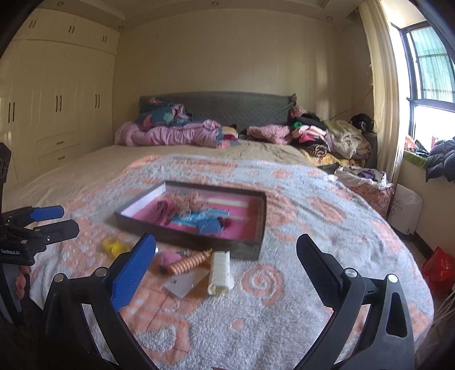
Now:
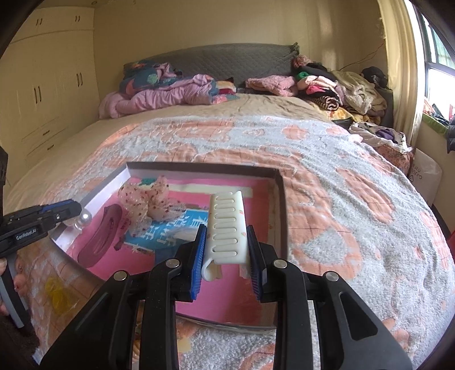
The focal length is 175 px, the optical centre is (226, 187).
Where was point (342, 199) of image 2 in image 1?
[305, 211]
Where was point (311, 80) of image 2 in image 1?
[304, 130]
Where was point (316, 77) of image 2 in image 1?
[309, 127]
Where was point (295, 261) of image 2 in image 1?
[271, 233]
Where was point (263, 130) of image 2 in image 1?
[258, 171]
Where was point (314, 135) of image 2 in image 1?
[296, 176]
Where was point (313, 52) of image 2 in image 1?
[309, 102]
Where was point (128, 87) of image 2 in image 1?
[146, 121]
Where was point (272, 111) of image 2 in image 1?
[266, 158]
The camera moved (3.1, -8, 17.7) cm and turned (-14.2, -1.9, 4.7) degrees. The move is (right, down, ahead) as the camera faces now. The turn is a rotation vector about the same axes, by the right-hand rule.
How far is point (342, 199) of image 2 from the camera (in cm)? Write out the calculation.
In image 1: (305, 211)
Lens distortion: too large to triangulate
Depth by eye ≈ 24.3 cm
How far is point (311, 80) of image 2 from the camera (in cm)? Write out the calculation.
In image 1: (304, 130)
Lens distortion: too large to triangulate
Depth by eye ≈ 114.1 cm
